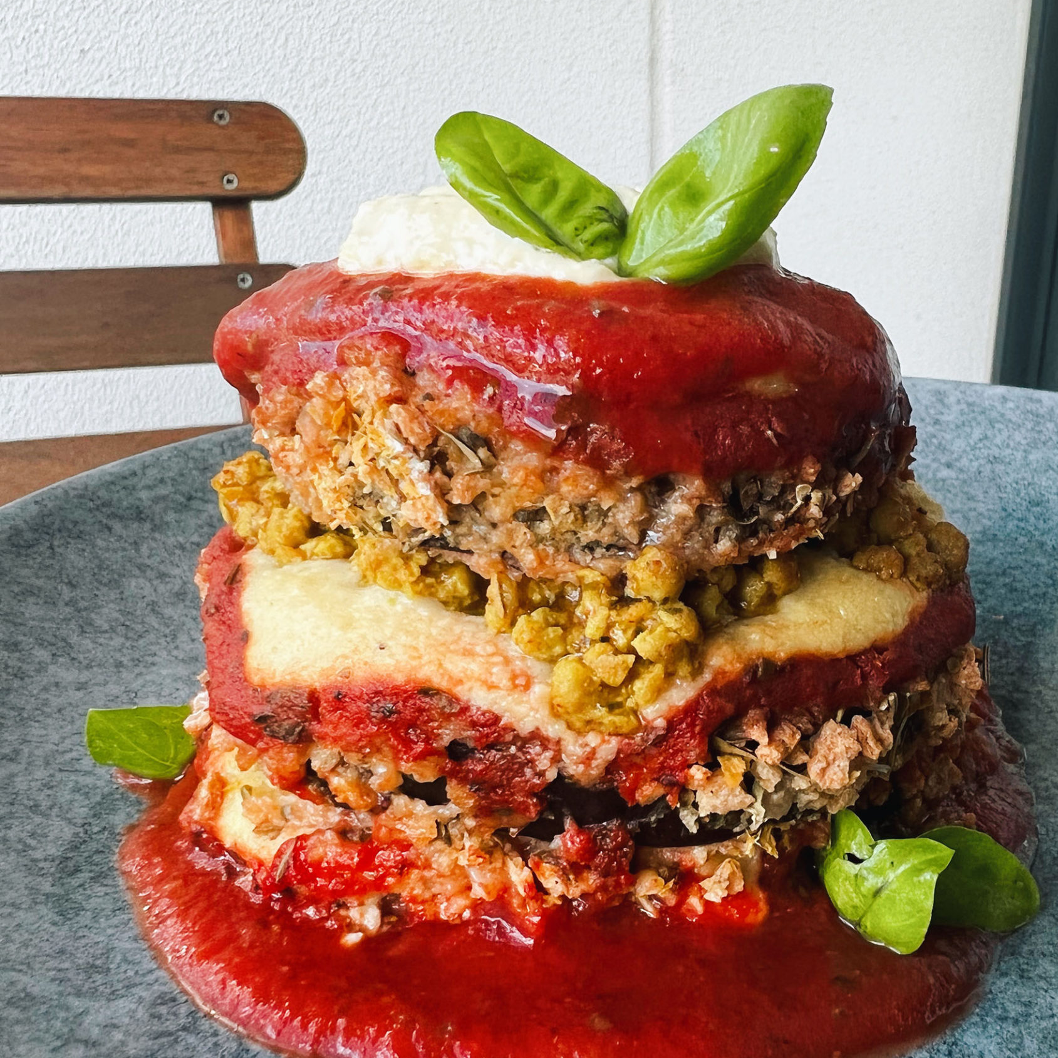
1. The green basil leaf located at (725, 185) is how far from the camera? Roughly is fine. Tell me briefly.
7 inches, roughly.
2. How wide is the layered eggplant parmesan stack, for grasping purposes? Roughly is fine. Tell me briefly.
Something like 4 inches.
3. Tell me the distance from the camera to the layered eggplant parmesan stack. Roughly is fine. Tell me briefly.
8 inches, roughly.
